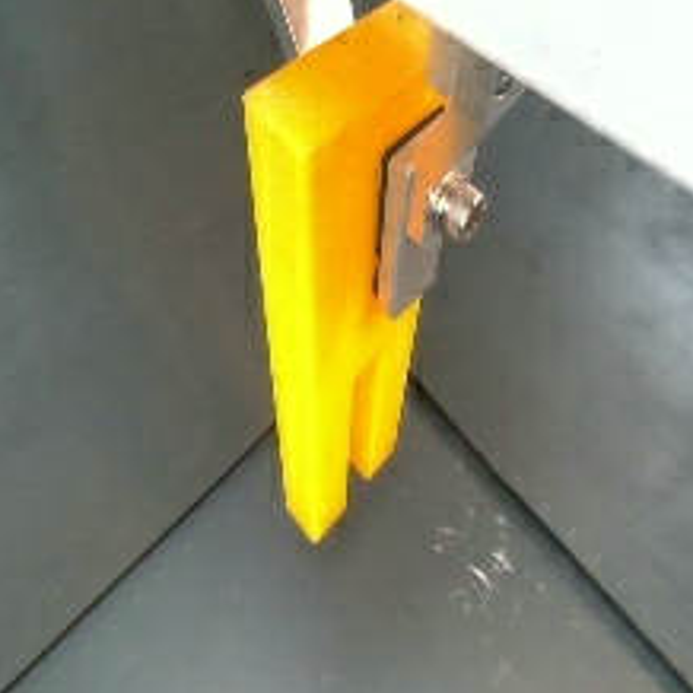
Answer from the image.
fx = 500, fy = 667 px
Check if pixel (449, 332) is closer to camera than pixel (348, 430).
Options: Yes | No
No

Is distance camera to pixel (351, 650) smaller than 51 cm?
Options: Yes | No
Yes

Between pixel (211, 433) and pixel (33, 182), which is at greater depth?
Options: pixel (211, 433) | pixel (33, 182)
pixel (211, 433)

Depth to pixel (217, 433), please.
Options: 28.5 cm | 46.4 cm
28.5 cm

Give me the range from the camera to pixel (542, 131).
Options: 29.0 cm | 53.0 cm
29.0 cm

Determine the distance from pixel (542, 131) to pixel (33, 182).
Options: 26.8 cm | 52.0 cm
26.8 cm

